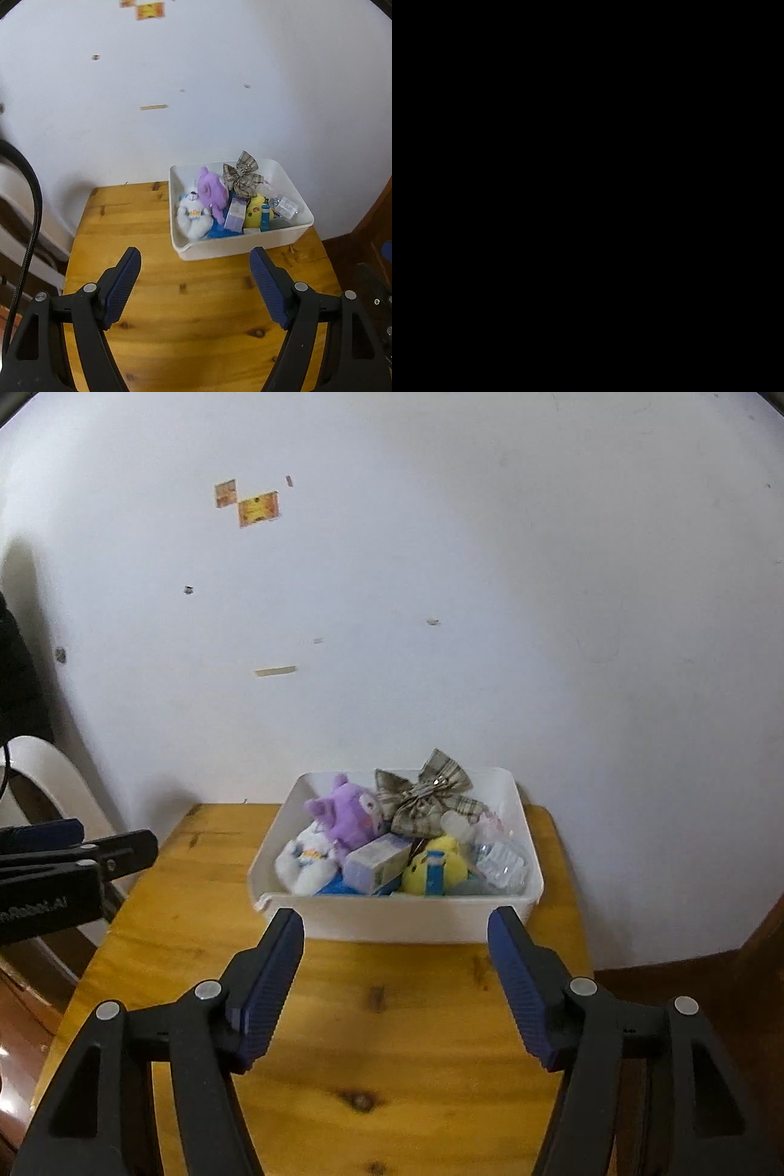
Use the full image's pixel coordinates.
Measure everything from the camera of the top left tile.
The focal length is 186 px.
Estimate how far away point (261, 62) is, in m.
0.290
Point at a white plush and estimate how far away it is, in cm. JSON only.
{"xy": [193, 215], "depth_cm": 38.1}
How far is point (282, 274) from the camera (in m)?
0.081
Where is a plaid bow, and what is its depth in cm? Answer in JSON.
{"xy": [242, 175], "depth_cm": 43.1}
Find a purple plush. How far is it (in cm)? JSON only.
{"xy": [212, 191], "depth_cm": 37.1}
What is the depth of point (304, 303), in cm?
6.0
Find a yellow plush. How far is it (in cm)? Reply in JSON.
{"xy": [255, 215], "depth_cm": 38.0}
